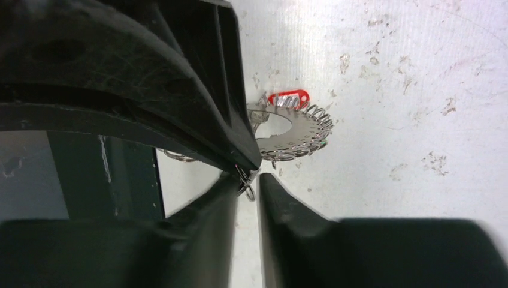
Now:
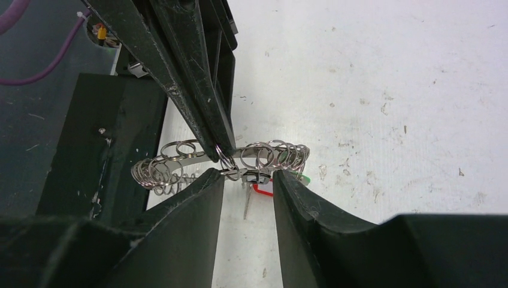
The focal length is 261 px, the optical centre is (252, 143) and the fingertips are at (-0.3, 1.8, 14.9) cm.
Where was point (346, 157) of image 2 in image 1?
[376, 40]
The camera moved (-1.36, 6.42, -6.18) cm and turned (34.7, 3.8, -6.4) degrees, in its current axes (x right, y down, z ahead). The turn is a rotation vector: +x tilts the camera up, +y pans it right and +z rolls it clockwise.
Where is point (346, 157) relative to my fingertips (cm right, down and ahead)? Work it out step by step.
Match in image 1: (376, 40)
Lens distortion: small
Without the rotation = (376, 40) rotated by (-34.7, -3.8, 6.4) degrees = (353, 217)
Parallax in y = 217 - 157 = 60 px
Pixels from centre = 217 - 143 = 74 px
Depth = (focal length × move down - pixels from centre × move ahead) / parallax = (261 × 6.42 - 74 × (-6.18)) / 60 = (1675.62 - (-457.32)) / 60 = 2132.94 / 60 = 35.5 cm
Right of the camera = (x - centre x) × depth / focal length = (346 - 252) × 35.5 / 261 = 12.8 cm
Down from the camera = (y - centre y) × depth / focal length = (157 - 143) × 35.5 / 261 = 1.9 cm
Offset = (right, down, depth) - fingertips = (12.8, 1.9, 35.5) - (-0.3, 1.8, 14.9) = (13.1, 0.1, 20.6) cm
Between the fingers? no
